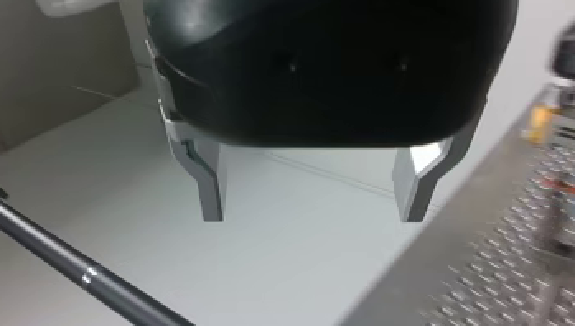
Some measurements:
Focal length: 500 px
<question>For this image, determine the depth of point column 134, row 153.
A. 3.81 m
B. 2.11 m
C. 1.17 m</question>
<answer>B</answer>
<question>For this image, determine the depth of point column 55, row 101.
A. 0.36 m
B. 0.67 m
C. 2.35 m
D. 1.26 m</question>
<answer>C</answer>
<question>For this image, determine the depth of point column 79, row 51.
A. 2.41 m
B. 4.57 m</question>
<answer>A</answer>
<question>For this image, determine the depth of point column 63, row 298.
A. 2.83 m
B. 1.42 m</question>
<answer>B</answer>
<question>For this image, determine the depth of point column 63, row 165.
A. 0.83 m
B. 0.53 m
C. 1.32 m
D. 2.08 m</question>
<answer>D</answer>
